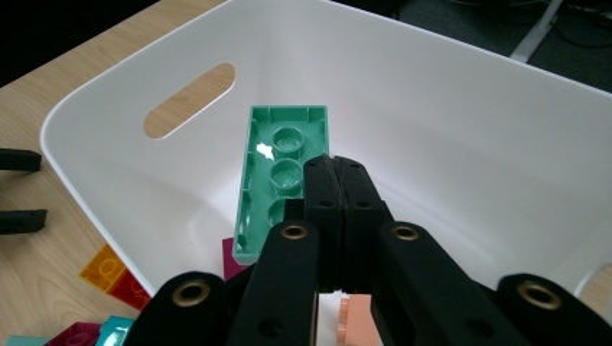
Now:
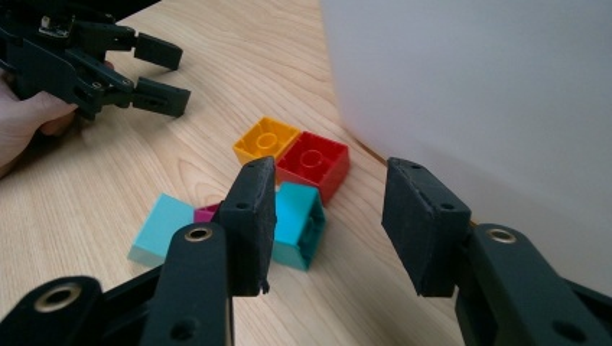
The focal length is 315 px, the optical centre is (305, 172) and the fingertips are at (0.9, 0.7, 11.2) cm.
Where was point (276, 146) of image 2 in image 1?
[115, 272]
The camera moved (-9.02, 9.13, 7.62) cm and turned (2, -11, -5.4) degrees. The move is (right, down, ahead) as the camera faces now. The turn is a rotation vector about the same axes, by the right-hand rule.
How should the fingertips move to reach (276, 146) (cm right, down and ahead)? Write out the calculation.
In image 1: (115, 272)
Lens distortion: small
Without the rotation = (115, 272) rotated by (-2, 11, 5.4) degrees = (180, 260)
Shift in y = 260 − 146 = 114 px
Pixels from centre = 260 − 172 = 88 px
Depth = (focal length × move down − pixels from centre × move ahead) / shift = (315 × 9.13 − 88 × 7.62) / 114 = (2875.95 − 670.56) / 114 = 2205.39 / 114 = 19.3 cm
Right of the camera = (x − centre x) × depth / focal length = (276 − 305) × 19.3 / 315 = -1.8 cm
Down from the camera = (y − centre y) × depth / focal length = (146 − 172) × 19.3 / 315 = -1.6 cm
Offset = (right, down, depth) − fingertips = (-1.8, -1.6, 19.3) − (0.9, 0.7, 11.2) = (-2.7, -2.3, 8.1) cm
Between the fingers? no
